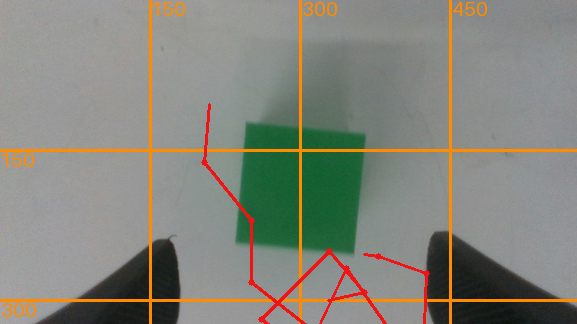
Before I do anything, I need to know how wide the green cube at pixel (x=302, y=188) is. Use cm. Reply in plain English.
Maybe 5.1 centimeters.
